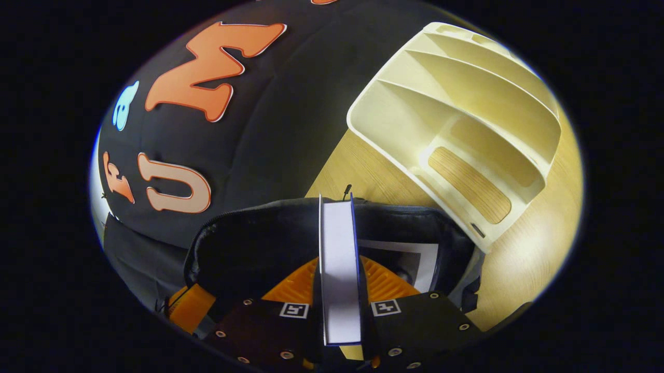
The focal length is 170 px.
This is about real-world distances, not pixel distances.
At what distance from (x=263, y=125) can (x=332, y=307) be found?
1.507ft

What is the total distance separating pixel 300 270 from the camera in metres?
0.118

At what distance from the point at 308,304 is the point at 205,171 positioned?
51.7 cm

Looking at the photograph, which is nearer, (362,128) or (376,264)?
(376,264)

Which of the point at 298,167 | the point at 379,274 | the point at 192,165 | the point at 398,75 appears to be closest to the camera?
the point at 379,274

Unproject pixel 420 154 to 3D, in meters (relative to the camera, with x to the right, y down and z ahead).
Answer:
(0.166, -0.078, 0.277)

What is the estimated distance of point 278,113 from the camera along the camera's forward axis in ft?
1.253

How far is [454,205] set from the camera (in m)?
0.220

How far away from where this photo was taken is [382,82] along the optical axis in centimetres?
16.3

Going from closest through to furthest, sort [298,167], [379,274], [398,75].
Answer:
[379,274], [398,75], [298,167]

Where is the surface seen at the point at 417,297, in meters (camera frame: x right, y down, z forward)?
(0.047, 0.067, 0.065)

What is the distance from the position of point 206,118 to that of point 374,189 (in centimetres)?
47.5

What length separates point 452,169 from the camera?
0.232 m

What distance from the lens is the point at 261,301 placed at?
0.215ft

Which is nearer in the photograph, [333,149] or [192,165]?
[192,165]

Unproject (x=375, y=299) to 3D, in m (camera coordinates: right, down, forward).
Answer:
(0.025, 0.074, 0.078)

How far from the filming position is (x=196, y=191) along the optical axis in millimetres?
422

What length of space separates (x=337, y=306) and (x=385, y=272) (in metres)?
0.047

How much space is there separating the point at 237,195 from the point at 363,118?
509 millimetres

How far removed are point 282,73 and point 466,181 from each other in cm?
47.4

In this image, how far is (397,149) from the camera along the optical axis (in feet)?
0.814

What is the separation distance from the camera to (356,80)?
0.379 metres

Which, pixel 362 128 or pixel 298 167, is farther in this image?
pixel 298 167
